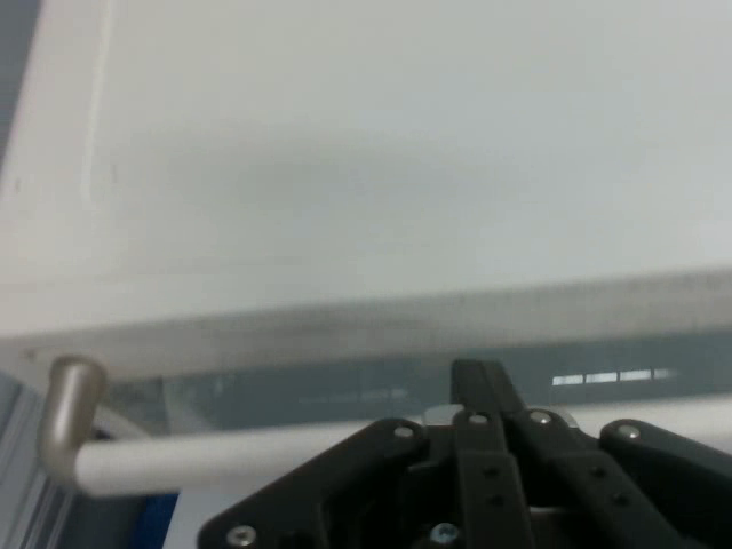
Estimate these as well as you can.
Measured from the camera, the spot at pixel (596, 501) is 10.2 centimetres away.
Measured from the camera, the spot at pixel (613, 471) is 11.0 centimetres away.
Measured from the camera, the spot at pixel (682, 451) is 12.5 centimetres away.
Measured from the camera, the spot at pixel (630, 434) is 13.1 centimetres away.
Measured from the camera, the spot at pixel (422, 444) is 12.8 centimetres away.
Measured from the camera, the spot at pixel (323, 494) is 11.0 centimetres away.
